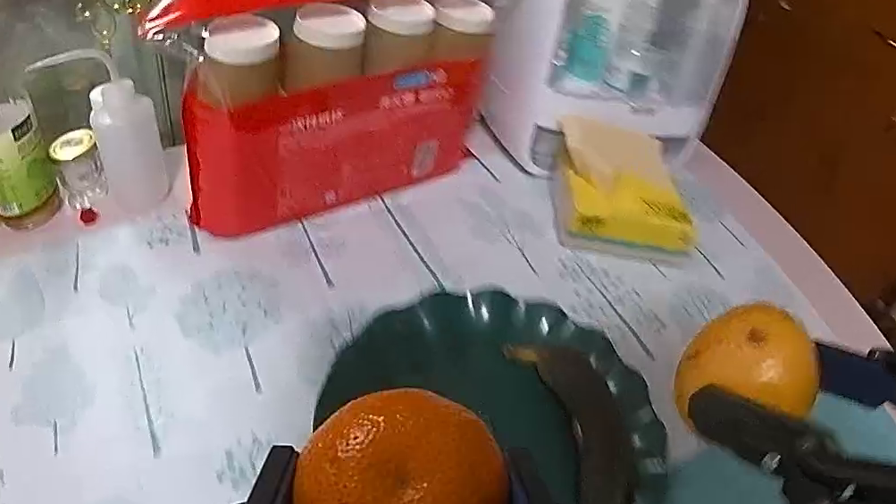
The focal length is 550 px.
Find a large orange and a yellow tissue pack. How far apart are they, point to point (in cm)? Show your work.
Large orange: at (402, 485), depth ≈ 9.9 cm
Yellow tissue pack: at (615, 195), depth ≈ 47.2 cm
Gap across the image ≈ 25.5 cm
Depth gap = 47.2 - 9.9 = 37.3 cm
Distance = √(gap across the image² + depth gap²) = √(25.5² + 37.3²) = 45.2 cm
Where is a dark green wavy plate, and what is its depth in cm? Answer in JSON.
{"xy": [441, 344], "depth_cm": 40.7}
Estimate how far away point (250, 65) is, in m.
0.345
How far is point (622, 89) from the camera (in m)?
0.503
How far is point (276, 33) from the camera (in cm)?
34.8
